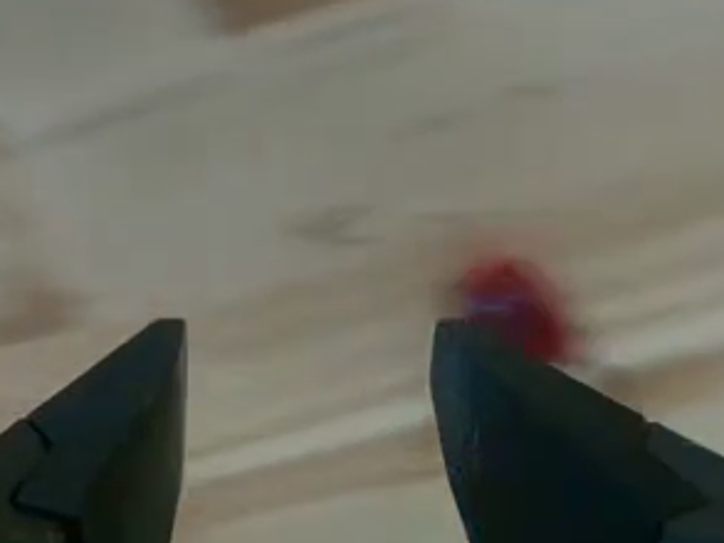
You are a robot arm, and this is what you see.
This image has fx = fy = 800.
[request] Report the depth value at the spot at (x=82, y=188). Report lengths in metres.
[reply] 0.133 m
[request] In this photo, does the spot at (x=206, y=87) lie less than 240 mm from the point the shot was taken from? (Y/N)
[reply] Y
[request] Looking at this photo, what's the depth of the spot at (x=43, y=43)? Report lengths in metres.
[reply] 0.120 m
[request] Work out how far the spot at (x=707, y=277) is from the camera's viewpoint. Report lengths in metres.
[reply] 0.165 m
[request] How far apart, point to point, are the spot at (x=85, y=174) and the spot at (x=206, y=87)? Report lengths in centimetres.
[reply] 2.6 cm
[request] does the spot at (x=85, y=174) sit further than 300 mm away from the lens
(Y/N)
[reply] N
